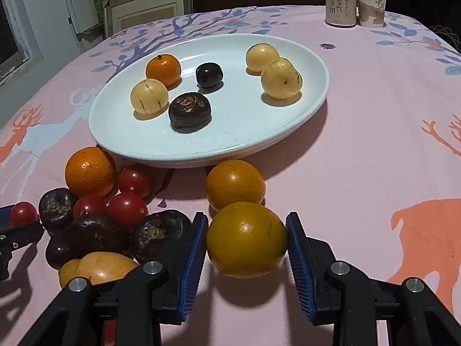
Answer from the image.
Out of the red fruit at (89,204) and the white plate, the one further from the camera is the white plate.
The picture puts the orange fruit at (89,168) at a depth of 177 mm.
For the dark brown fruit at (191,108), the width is 40 mm.
